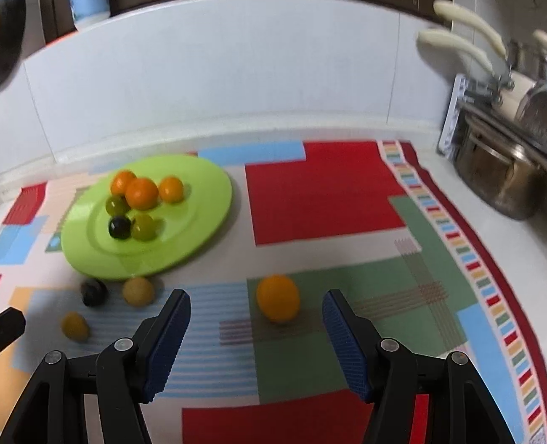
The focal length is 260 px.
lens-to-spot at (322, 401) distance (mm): 146
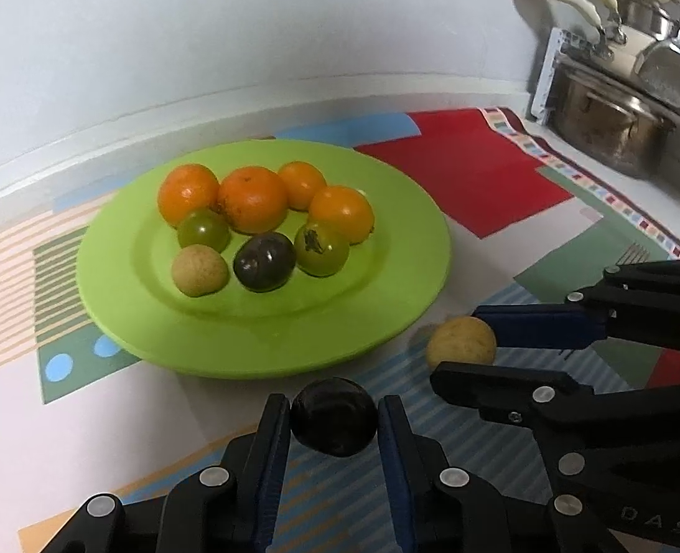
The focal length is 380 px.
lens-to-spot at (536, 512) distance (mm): 65
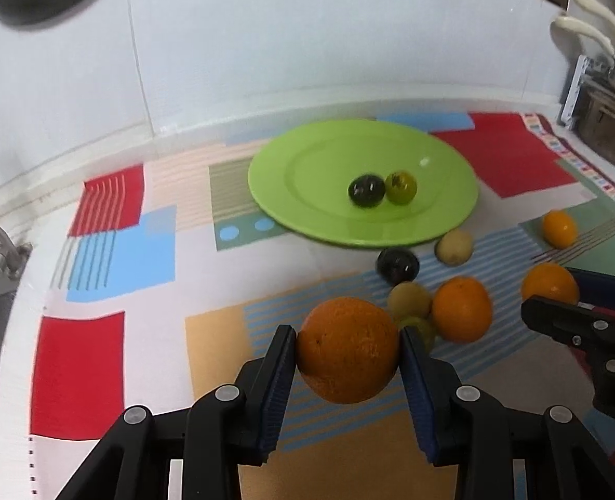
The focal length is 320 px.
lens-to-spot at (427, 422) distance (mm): 71
